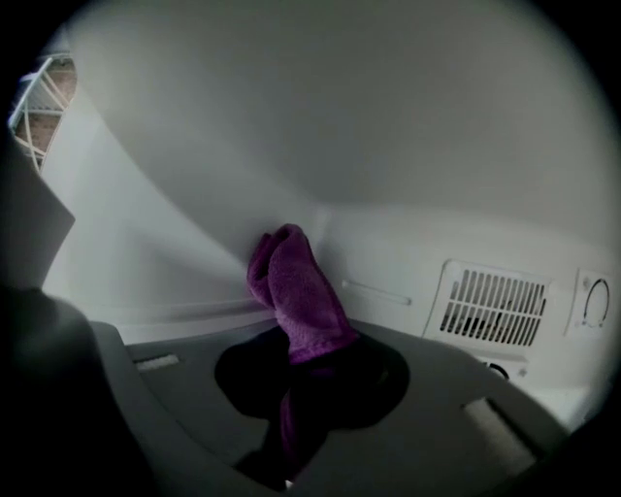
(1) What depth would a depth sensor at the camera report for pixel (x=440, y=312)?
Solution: Approx. 0.080 m
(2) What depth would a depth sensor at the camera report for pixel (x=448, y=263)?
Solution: Approx. 0.082 m
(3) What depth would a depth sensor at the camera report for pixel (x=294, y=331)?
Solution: Approx. 0.077 m
